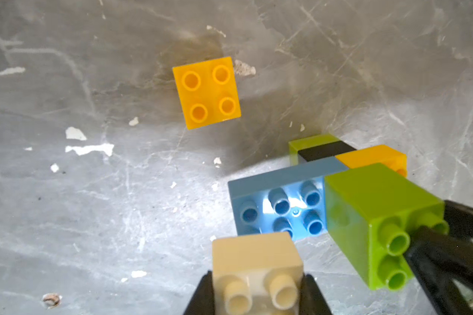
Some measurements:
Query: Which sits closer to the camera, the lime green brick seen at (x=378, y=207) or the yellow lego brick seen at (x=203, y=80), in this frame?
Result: the lime green brick
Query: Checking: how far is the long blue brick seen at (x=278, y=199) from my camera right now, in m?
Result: 0.12 meters
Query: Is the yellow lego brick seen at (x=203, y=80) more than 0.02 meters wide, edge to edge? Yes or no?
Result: yes
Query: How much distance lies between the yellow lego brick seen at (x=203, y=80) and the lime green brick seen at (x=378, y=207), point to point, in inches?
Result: 4 inches
